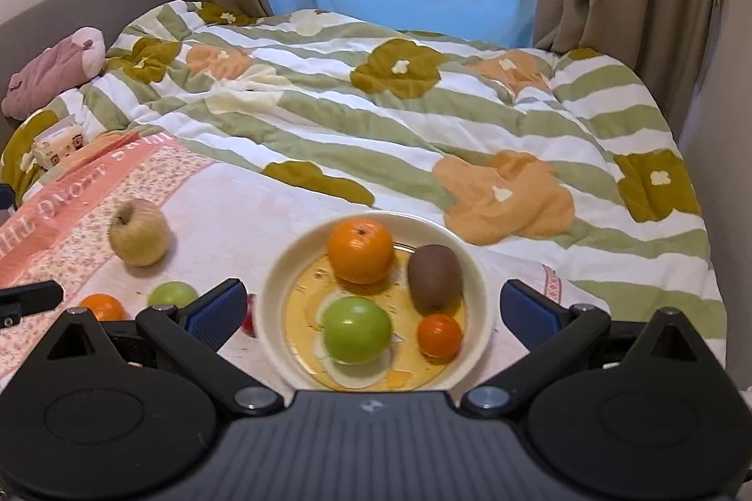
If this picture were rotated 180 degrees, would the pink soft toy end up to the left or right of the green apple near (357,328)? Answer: right
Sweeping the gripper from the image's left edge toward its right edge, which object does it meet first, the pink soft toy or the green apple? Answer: the pink soft toy
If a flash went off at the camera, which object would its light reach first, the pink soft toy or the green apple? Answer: the green apple
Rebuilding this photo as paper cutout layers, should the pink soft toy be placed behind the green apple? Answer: yes
